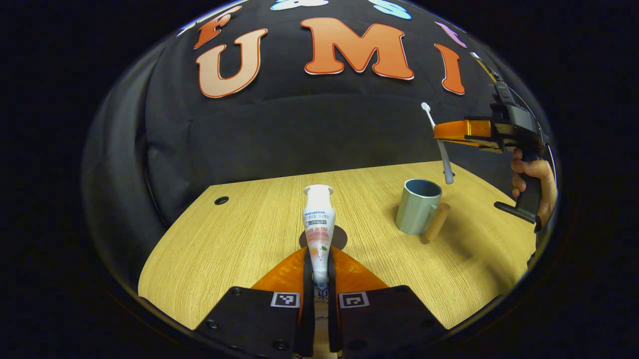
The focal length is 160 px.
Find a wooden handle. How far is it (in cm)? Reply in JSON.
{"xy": [442, 208], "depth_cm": 20.3}
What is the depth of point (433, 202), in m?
0.231
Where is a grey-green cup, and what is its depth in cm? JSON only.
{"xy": [422, 191], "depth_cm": 29.1}
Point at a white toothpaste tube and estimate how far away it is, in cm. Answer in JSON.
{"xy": [318, 215], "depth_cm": 14.1}
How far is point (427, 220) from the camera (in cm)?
25.2
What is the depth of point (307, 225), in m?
0.139
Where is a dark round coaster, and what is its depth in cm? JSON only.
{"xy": [338, 242], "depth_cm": 29.9}
